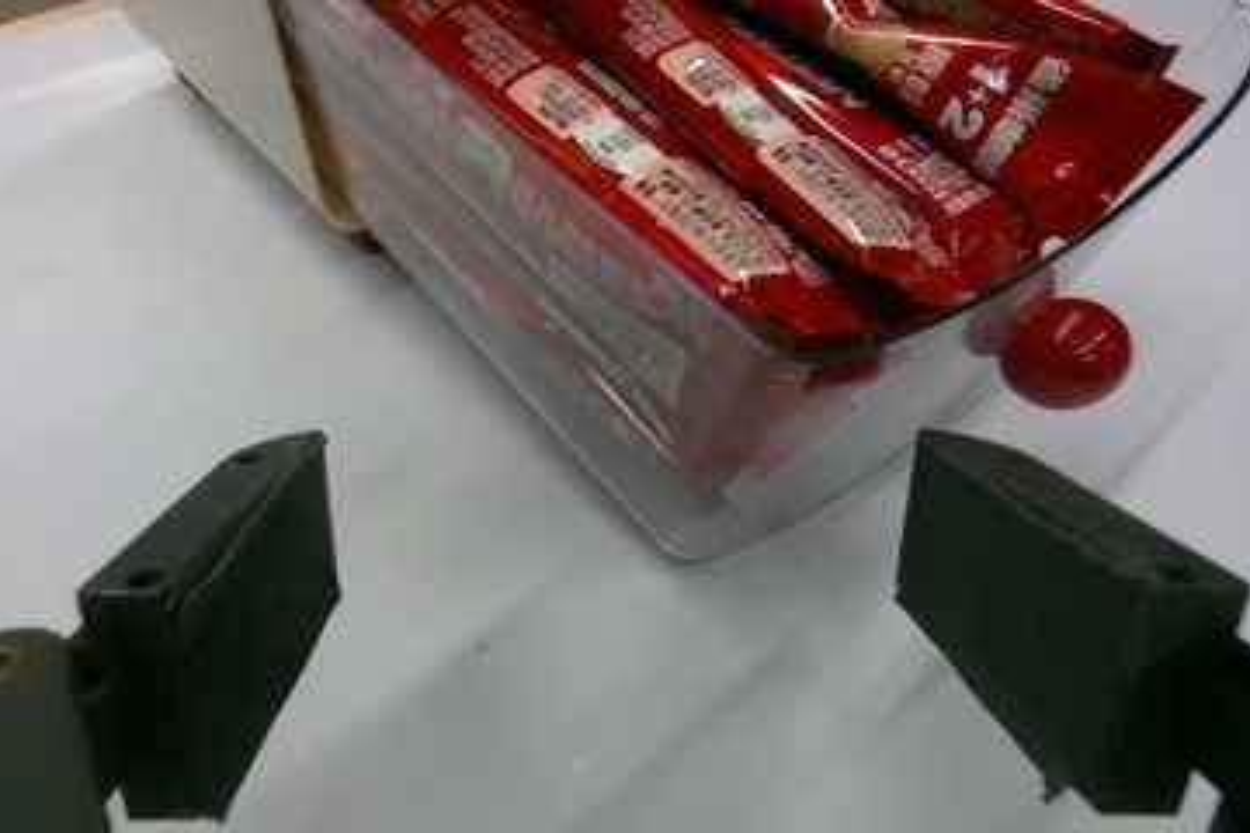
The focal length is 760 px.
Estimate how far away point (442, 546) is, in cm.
13.7
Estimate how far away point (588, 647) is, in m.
0.123
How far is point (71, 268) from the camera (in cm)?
19.8
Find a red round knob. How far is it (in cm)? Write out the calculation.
Position in the image: (1067, 355)
Endpoints: (1031, 320), (1105, 393)
Apparent size = √((1105 − 1031)² + (393 − 320)²) = 104 px
Physical size ≈ 1.5 cm
Depth = focal length × physical size / apparent size = 760 × 1.5 / 104 = 11.0 cm
